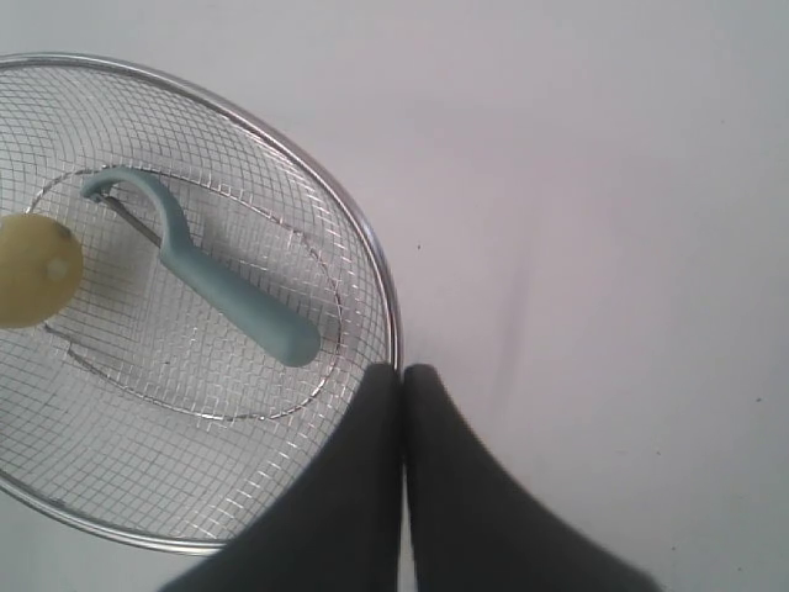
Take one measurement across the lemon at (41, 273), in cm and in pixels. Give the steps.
Real size ≈ 5.5 cm
Opposite edges: (41, 216), (41, 321)
Size in the image = 321 - 216 = 105 px
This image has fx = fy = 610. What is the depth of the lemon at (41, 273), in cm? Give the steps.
Depth = focal length * real size / size in the image = 610 * 5.5 / 105 = 32.0 cm
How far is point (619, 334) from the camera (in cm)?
27.2
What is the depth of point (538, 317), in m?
0.28
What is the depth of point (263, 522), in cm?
7.0
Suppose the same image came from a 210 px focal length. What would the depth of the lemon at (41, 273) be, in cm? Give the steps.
Depth = focal length * real size / size in the image = 210 * 5.5 / 105 = 11.0 cm
